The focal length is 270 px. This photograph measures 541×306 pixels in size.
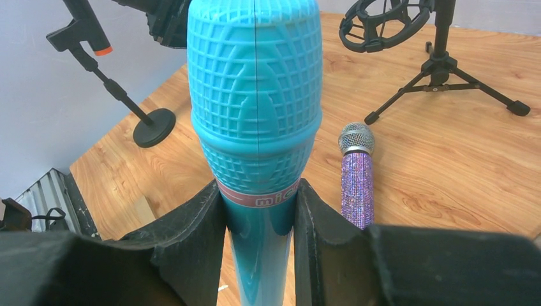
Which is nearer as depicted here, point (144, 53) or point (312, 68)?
point (312, 68)

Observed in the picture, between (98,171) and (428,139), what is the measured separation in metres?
0.676

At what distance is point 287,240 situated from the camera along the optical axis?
0.433 ft

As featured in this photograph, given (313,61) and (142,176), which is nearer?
(313,61)

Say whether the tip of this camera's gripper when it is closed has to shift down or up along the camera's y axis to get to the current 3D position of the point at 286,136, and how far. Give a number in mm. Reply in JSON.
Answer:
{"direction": "up", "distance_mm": 22}

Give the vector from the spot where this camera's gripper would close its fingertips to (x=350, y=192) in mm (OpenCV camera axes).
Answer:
(110, 33, 195)

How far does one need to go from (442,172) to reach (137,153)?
58.8 cm

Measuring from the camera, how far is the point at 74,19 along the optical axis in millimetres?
467

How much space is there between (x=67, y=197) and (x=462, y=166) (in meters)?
0.778

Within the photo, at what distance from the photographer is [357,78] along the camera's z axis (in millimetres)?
506

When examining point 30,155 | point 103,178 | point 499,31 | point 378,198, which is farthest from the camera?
point 30,155

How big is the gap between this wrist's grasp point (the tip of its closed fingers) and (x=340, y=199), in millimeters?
261

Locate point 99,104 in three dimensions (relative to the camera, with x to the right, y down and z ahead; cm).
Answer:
(-44.5, -12.5, 71.7)

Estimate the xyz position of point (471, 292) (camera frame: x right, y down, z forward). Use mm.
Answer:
(22, 15, 29)

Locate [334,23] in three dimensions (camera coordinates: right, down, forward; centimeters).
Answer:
(15.5, -29.7, 63.2)

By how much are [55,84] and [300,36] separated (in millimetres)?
774

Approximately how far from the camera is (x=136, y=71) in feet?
2.448

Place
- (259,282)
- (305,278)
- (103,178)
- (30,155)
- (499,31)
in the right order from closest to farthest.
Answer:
1. (305,278)
2. (259,282)
3. (499,31)
4. (103,178)
5. (30,155)

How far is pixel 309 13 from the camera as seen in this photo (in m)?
0.069

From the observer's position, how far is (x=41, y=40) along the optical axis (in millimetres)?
591

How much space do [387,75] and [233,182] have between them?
0.470 m

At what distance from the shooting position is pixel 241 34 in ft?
0.213

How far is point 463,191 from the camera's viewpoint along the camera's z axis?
331 millimetres

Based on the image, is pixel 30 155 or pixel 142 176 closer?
pixel 142 176

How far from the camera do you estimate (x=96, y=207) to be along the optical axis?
0.565 m

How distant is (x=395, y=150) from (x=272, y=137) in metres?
0.365

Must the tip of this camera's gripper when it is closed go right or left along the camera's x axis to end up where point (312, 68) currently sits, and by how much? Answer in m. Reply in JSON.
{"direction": "right", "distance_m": 0.018}
